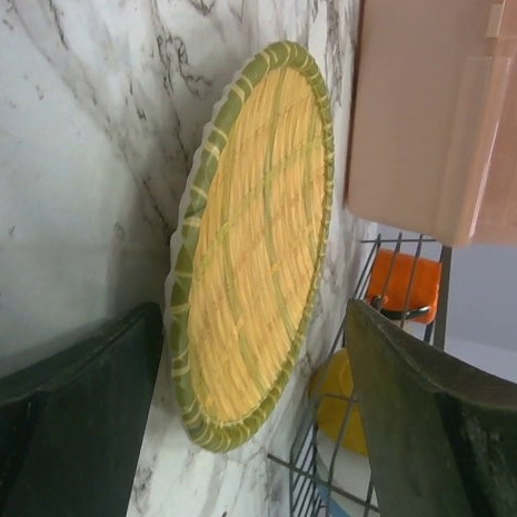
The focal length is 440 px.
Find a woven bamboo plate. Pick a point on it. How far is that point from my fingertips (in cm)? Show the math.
Where the fingertips would meet: at (249, 310), depth ≈ 14.9 cm
Woven bamboo plate: at (248, 244), depth ≈ 20.3 cm
Forward = object depth - fingertip depth = 20.3 - 14.9 = 5.4 cm
Right of the fingertips ≈ -0.3 cm
Down from the fingertips ≈ -2.4 cm
Distance = sqrt(forward^2 + right^2 + down^2) = sqrt(5.4^2 + (-0.3)^2 + (-2.4)^2) = 5.9 cm
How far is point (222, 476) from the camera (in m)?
0.25
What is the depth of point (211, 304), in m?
0.17
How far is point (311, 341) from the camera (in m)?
0.41
